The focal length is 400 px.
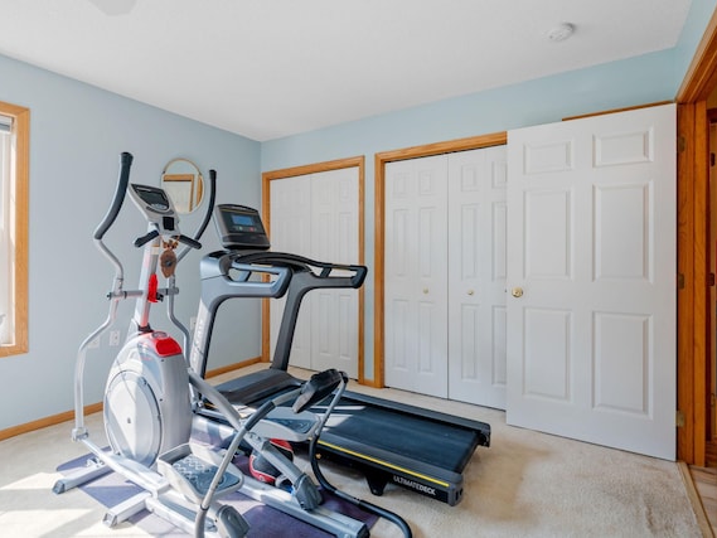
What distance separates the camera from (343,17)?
2.15 meters

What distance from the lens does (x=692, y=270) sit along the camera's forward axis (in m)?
2.27

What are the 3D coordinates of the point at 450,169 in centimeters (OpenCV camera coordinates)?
(76, -82, 326)

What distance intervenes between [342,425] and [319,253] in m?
2.03

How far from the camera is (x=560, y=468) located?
2231mm

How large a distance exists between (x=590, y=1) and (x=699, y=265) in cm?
155

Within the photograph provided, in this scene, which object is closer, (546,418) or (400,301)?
(546,418)

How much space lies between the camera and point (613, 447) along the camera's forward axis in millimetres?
2467

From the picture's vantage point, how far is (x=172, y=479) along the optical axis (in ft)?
5.43

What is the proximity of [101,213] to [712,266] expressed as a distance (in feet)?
14.3

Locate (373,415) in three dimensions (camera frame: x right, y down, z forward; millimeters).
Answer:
(97, 932, 2531)

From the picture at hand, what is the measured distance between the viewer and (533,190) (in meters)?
2.71

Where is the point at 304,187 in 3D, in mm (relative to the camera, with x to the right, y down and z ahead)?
(-564, -854, 4139)

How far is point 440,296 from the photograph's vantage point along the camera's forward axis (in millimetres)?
3338

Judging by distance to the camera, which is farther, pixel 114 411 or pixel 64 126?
pixel 64 126

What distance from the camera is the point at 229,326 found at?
4.08 m

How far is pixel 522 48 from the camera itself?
2.45 meters

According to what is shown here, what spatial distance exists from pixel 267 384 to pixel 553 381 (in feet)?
6.17

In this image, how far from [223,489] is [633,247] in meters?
2.57

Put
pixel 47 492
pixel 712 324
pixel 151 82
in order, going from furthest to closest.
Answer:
pixel 151 82
pixel 712 324
pixel 47 492

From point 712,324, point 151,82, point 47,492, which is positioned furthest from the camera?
point 151,82

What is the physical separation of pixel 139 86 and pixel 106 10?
98cm
